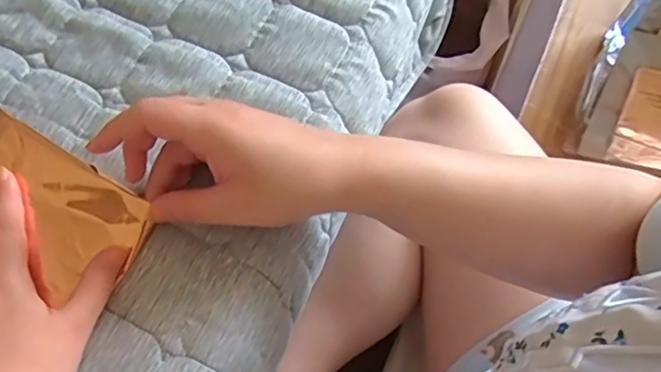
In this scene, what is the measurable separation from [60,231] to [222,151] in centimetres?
12.6

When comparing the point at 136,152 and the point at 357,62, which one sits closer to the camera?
the point at 136,152

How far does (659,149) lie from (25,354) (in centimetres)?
80.6

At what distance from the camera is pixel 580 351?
0.29 meters

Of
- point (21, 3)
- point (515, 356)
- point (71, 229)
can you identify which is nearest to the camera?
point (515, 356)

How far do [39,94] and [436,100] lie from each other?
405mm

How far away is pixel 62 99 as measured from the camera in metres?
0.41

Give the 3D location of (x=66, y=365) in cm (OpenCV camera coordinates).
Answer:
(-14.5, 9.8, 31.0)

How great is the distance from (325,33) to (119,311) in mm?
244

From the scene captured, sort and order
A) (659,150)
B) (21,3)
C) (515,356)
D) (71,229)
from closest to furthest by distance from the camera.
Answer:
(515,356), (71,229), (21,3), (659,150)

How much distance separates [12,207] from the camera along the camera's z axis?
35.9 cm

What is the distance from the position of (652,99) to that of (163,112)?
2.314 ft

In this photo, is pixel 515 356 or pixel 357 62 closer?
pixel 515 356

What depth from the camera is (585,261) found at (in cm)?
39.2

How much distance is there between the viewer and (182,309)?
35.4 centimetres

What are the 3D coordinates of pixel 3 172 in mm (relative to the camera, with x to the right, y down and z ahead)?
(-212, -9, 367)

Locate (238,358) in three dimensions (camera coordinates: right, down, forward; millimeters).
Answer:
(-57, 107, 362)

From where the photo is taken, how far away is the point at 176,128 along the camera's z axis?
0.33m

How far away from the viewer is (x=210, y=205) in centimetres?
33.9

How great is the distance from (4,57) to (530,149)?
1.611 feet

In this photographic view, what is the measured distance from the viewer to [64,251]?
0.36 metres

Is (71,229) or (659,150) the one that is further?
(659,150)

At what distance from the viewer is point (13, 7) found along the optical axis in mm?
430
